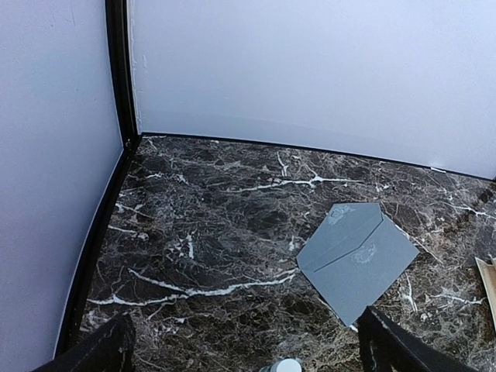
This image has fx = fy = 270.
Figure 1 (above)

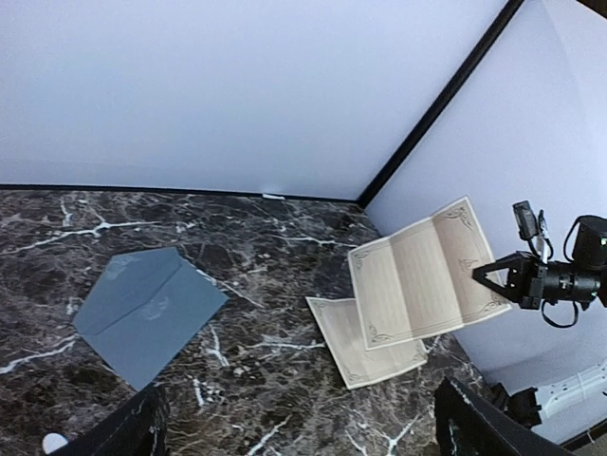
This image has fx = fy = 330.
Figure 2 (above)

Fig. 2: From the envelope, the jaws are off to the right as seen in the photo.
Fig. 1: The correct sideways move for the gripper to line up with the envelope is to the right.
